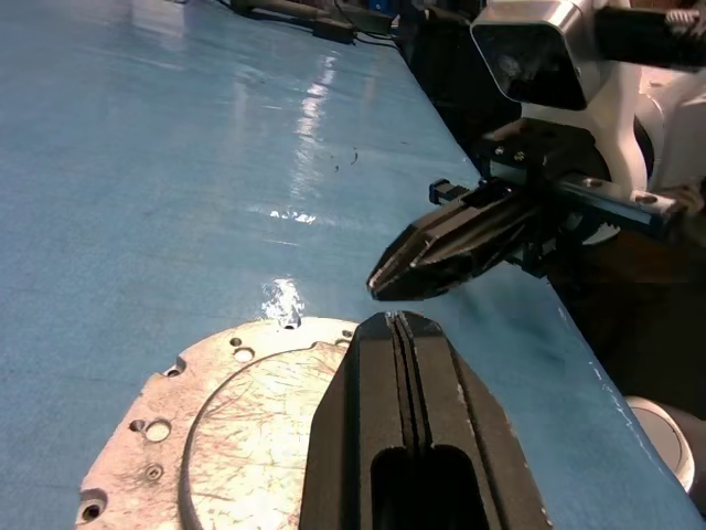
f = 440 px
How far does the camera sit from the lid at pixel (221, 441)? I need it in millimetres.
109 mm

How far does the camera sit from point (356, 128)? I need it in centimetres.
42.6 cm

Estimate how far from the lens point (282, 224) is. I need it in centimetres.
27.3 cm

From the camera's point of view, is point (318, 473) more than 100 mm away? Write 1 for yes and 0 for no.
0

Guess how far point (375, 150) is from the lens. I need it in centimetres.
39.8 cm

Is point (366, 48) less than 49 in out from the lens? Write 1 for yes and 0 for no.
1

